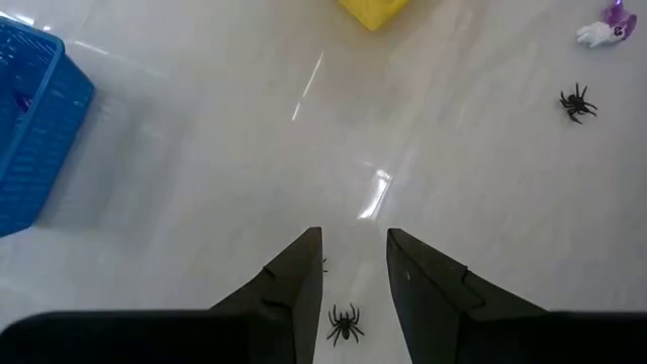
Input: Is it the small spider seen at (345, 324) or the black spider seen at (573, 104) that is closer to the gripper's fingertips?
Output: small spider
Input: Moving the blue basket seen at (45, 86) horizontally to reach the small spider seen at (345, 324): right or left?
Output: right
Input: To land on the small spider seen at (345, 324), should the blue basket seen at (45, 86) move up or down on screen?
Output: down
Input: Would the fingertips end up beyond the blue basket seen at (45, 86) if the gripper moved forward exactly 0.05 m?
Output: no
